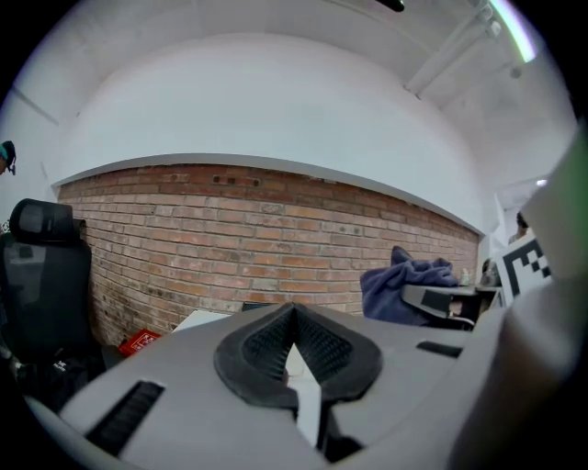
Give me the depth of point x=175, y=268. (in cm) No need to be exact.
Estimated at 53 cm.
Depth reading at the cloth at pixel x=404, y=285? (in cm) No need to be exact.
15 cm, roughly.
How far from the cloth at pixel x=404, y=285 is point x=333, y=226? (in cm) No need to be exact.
Straight line: 53 cm.
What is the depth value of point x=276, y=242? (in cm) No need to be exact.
It's roughly 62 cm from the lens.
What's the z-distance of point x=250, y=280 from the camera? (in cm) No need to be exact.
Approximately 59 cm.
